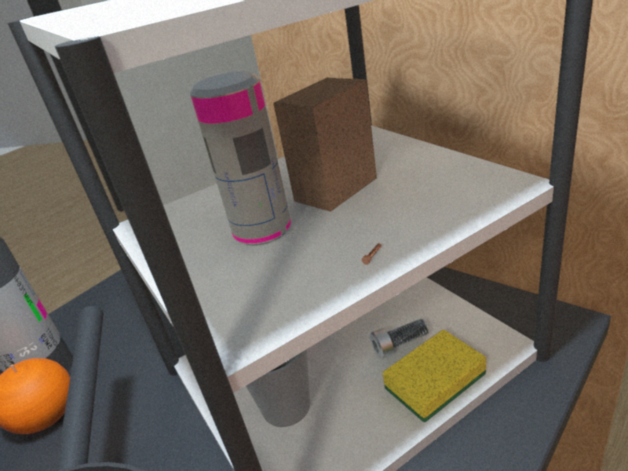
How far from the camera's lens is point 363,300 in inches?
13.20

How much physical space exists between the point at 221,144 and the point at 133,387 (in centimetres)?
36.9

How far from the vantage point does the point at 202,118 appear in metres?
0.359

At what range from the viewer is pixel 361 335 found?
579mm

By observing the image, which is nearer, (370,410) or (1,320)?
(370,410)

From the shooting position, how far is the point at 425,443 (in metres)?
0.459

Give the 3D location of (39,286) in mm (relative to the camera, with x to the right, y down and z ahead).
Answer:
(-1275, 239, 2268)

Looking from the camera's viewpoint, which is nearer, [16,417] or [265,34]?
[16,417]

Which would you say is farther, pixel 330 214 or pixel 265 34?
pixel 265 34

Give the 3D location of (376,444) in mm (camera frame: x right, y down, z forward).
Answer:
(58, 195, 455)

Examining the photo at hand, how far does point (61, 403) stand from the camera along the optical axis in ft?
1.774

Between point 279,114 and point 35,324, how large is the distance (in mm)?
405

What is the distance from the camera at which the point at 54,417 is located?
538 millimetres

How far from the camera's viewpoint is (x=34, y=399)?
51.8cm

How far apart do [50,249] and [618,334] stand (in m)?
2.602

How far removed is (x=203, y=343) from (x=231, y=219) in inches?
6.28

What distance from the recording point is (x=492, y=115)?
0.708 m
